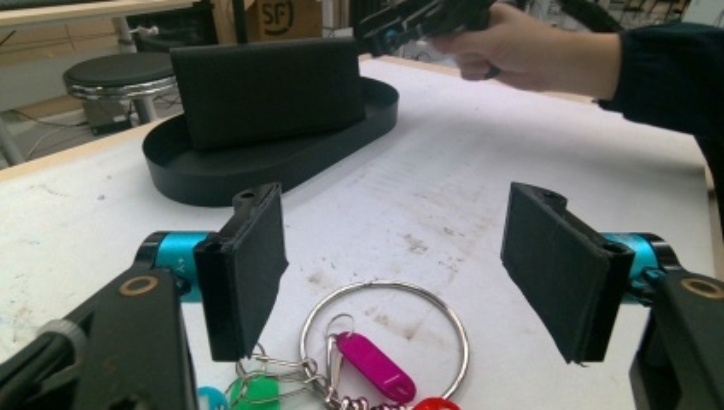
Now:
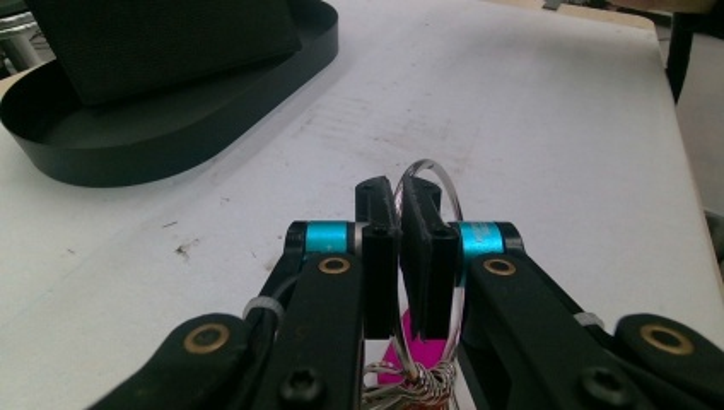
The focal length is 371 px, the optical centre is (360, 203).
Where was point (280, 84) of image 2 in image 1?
[343, 144]
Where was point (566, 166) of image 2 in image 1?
hidden
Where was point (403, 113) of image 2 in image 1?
[443, 177]
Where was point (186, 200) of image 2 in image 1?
hidden
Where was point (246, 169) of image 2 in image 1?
[306, 206]
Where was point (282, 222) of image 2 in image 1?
[327, 249]
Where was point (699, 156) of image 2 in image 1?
out of view
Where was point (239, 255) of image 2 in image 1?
[291, 267]
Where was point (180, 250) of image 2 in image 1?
hidden
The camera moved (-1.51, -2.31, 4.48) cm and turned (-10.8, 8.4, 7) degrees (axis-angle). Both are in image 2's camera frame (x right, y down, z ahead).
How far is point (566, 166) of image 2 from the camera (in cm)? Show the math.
Same point in image 1: hidden, so can't triangulate
Estimated depth ≈ 25.3 cm
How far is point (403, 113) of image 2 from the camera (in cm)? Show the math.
Same point in image 1: (443, 177)
Lens distortion: small
Without the rotation = (443, 177) rotated by (10.8, -8.4, -7) degrees = (381, 99)
Disparity in x = 381 - 403 = -22 px
Pixels from centre = 381 - 360 = 21 px
Depth = (focal length * move right - pixels from centre * move ahead) / disparity = (371 * (-1.51) - 21 * 4.48) / (-22) = (-560.21 - 94.08) / (-22) = -654.29 / (-22) = 29.7 cm
